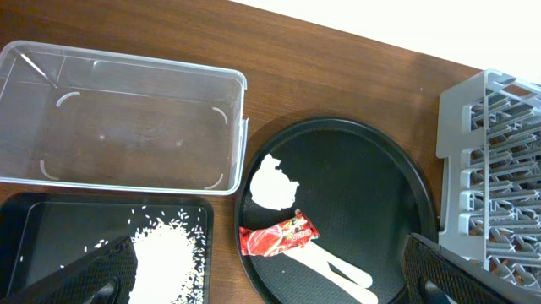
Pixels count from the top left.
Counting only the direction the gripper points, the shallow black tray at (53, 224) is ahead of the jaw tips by 23.1 cm.
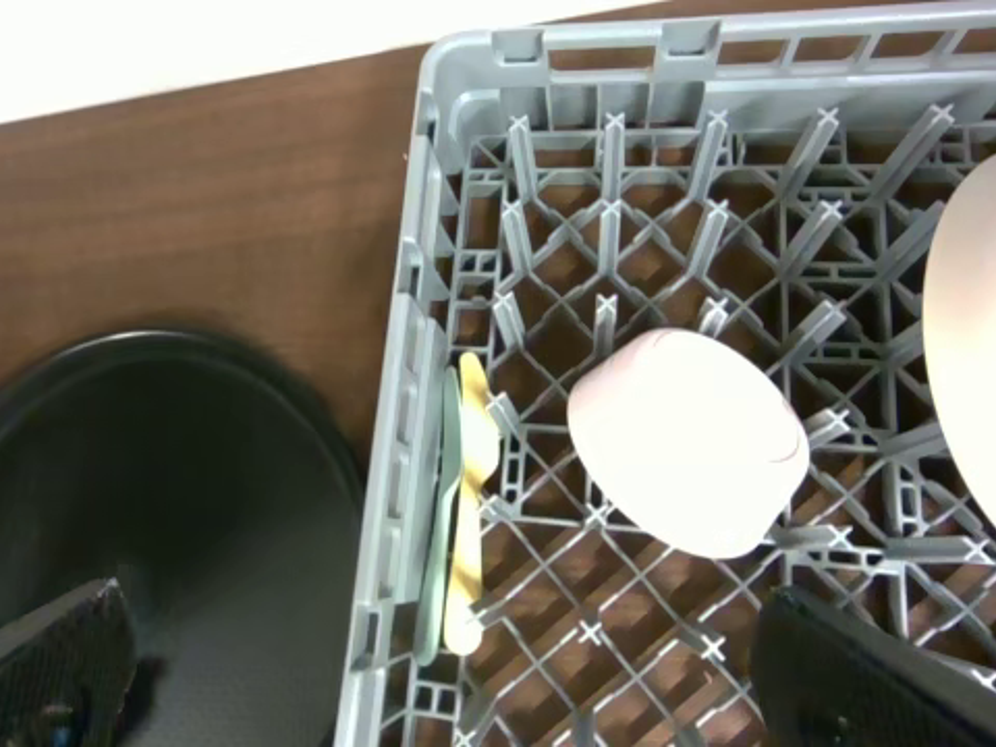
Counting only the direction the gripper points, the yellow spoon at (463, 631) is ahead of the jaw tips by 21.1 cm.
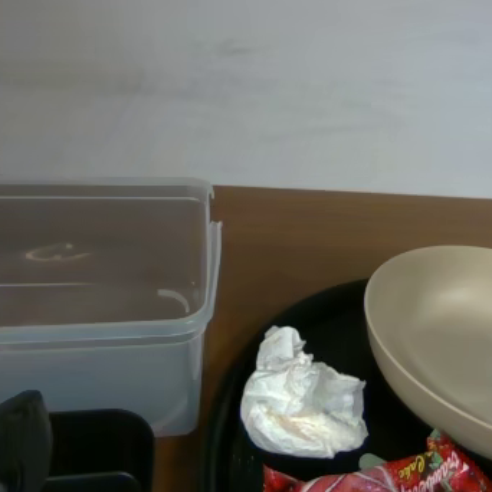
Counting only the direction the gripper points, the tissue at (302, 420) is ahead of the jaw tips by 14.1 cm.
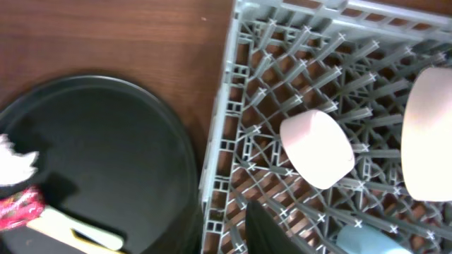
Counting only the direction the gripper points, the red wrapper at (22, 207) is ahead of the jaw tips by 18.9 cm.
